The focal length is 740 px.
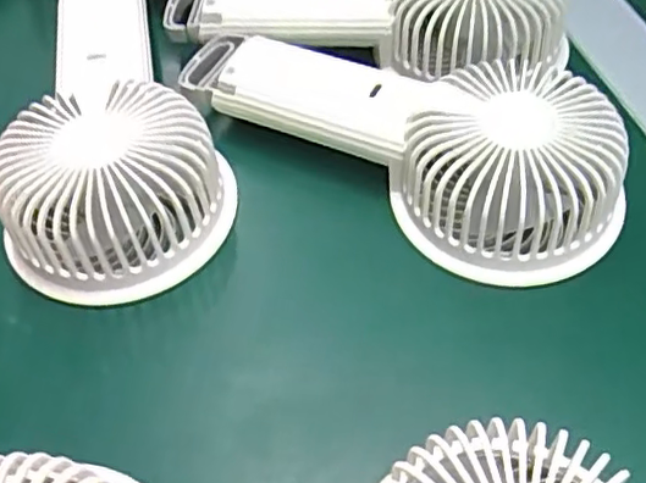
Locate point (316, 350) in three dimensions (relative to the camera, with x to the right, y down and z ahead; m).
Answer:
(-0.002, 0.039, 0.263)

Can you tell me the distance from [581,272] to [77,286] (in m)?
0.184

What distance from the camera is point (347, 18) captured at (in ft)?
1.055

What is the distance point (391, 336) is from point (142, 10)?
0.175 m

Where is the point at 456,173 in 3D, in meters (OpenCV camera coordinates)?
(0.047, -0.024, 0.263)

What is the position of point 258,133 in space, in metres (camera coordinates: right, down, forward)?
(-0.027, -0.045, 0.309)

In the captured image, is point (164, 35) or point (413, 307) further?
point (164, 35)

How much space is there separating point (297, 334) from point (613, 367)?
0.111 metres

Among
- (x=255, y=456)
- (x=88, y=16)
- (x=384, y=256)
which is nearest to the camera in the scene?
(x=255, y=456)

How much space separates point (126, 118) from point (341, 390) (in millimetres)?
123

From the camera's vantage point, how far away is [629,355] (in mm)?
256

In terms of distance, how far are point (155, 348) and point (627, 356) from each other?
16.6 centimetres

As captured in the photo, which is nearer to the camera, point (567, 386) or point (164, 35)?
point (567, 386)

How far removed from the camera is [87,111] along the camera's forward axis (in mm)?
272

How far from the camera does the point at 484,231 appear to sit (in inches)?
10.48

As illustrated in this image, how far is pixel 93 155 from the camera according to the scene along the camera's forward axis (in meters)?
0.257

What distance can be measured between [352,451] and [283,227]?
0.303ft

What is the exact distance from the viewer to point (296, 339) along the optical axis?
0.265 m

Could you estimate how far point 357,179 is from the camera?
0.294m

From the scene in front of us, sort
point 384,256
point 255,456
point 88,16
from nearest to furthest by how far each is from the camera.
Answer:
point 255,456
point 384,256
point 88,16

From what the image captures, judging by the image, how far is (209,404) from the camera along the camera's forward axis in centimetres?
25.6

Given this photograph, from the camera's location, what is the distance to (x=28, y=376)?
0.848 feet
